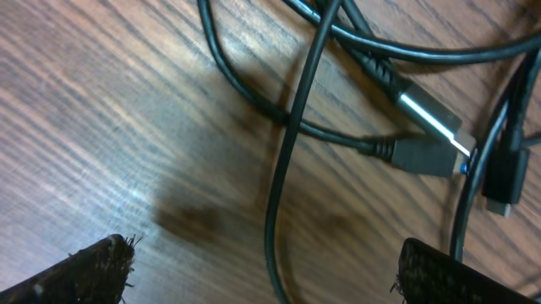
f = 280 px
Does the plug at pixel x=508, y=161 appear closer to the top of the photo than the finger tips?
yes
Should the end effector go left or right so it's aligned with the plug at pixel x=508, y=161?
right
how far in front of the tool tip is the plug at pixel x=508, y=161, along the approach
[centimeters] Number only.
2
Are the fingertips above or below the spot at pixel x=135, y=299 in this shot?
above
